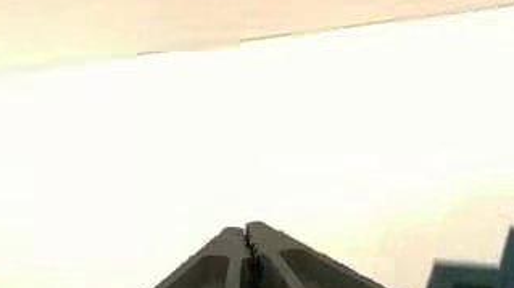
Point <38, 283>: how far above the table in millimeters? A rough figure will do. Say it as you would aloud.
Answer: zero millimetres
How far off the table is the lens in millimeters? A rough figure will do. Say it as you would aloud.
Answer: four hundred ninety-six millimetres
